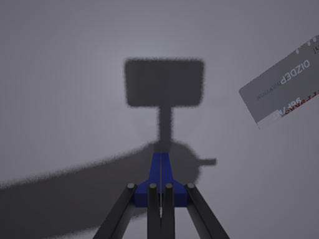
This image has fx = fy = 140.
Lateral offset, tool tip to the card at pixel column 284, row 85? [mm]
123 millimeters right to line up with the card at pixel column 284, row 85.

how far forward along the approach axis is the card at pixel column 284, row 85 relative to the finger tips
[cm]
The card at pixel column 284, row 85: 1.5 centimeters.

